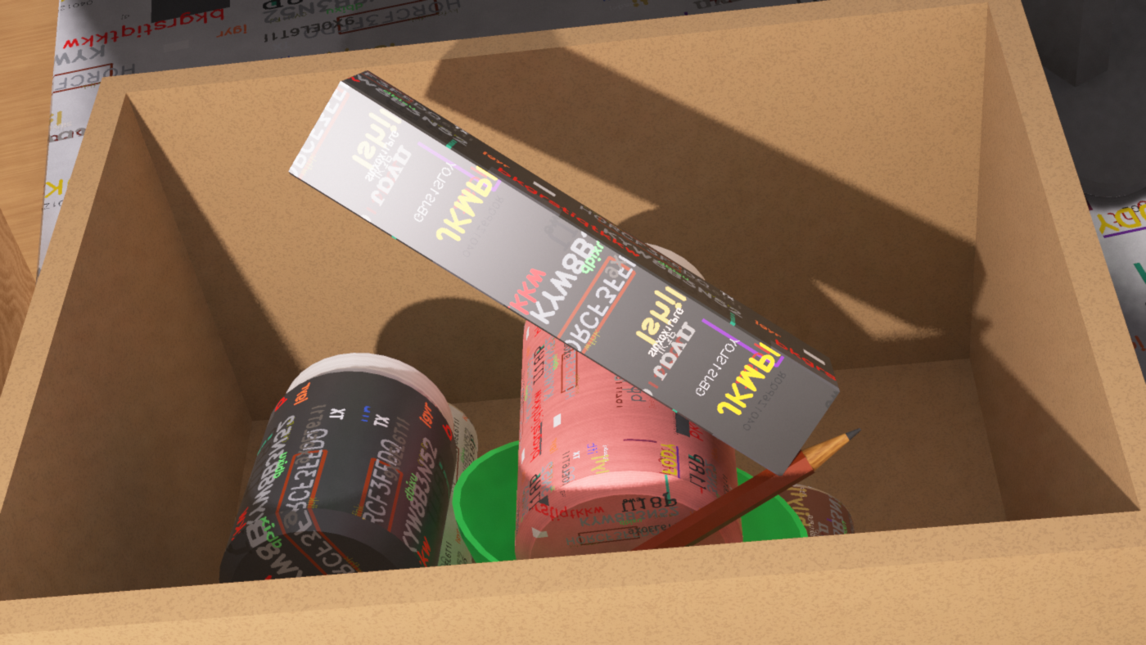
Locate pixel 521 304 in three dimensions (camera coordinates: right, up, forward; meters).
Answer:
(-0.018, 0.006, 0.610)

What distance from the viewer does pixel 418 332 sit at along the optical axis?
862 millimetres

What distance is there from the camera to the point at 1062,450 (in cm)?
64.9

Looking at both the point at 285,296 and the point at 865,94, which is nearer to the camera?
the point at 865,94

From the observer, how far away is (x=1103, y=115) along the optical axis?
3.232 feet

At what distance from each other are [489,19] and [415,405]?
49.6cm

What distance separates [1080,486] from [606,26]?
0.28 metres

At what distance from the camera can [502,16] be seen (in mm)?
1148

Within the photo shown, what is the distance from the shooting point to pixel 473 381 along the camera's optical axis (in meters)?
0.89

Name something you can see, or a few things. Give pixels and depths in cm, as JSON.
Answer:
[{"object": "box", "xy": [567, 270], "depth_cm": 60.6}]

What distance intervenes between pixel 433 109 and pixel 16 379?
0.22 m

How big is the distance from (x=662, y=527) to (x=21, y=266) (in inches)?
38.78

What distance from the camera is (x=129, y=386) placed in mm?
727

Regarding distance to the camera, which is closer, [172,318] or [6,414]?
[6,414]

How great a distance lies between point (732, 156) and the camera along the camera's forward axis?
78.2cm

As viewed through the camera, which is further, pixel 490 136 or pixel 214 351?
pixel 214 351

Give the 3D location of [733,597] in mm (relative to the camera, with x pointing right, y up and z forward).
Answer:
(50, -86, 539)

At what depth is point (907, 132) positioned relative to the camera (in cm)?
77.3
